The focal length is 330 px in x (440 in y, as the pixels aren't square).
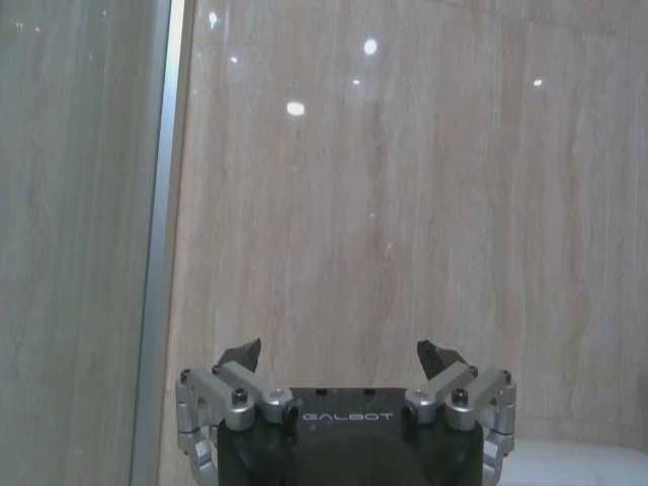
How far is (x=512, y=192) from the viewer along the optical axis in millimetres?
641

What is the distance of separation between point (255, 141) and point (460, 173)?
389 mm

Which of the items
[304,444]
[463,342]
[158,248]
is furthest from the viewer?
[463,342]

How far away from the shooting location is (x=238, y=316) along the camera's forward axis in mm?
576

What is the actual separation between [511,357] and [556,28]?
20.14 inches

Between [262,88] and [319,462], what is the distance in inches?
22.50

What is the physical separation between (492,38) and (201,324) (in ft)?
2.266

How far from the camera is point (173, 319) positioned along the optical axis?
0.567 meters

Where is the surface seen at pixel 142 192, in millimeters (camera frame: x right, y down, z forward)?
(-295, -70, 531)

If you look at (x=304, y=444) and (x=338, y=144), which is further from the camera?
(x=338, y=144)

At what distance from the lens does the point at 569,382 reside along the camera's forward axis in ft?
2.069

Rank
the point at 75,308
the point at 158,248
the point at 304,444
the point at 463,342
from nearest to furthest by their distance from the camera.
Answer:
the point at 304,444
the point at 75,308
the point at 158,248
the point at 463,342

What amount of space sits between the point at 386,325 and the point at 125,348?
43.1cm

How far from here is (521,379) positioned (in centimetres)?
62.5

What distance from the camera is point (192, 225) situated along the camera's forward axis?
0.579 meters

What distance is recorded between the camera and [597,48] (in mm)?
678

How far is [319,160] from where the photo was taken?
23.82 inches

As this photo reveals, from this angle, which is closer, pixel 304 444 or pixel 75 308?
pixel 304 444

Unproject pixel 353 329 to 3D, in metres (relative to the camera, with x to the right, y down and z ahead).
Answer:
(0.051, 0.106, 0.595)

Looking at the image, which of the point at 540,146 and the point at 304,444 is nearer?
the point at 304,444

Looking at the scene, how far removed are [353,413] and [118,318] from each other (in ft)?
1.583

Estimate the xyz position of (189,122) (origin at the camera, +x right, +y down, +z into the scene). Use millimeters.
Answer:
(-245, -175, 593)

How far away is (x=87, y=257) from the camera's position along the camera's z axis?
0.440 metres
